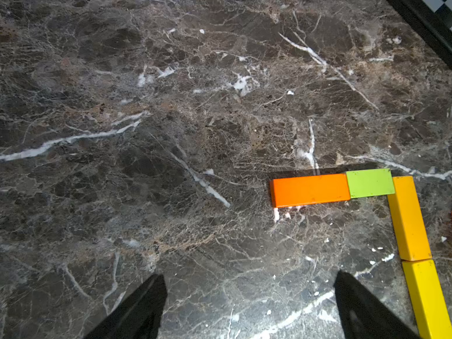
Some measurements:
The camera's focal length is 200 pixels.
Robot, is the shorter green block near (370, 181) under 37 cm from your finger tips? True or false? True
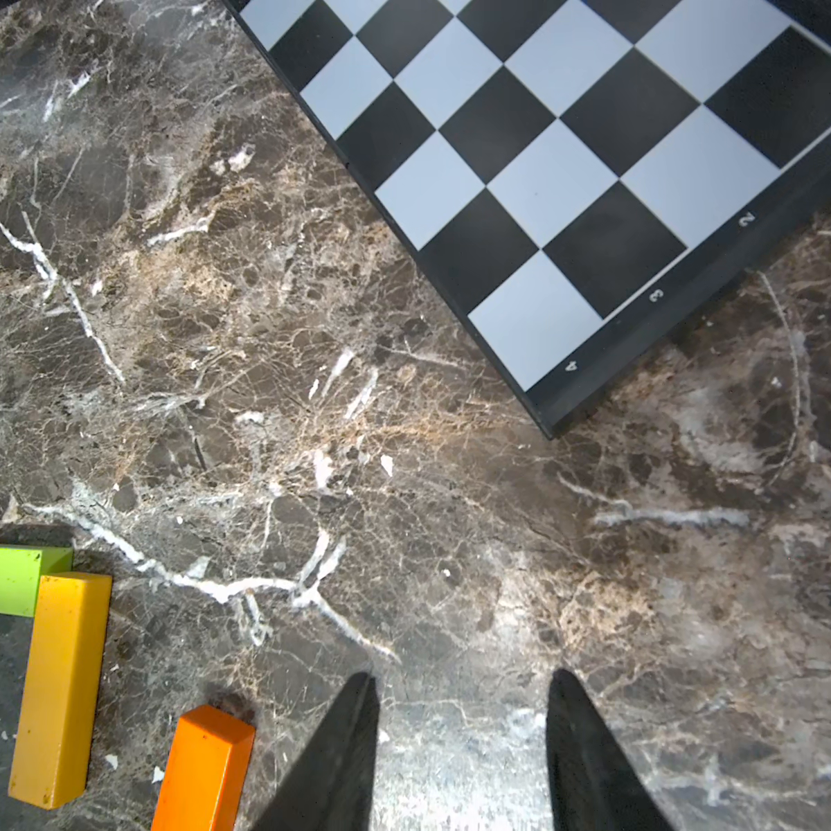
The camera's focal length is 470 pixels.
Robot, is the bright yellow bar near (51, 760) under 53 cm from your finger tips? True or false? True
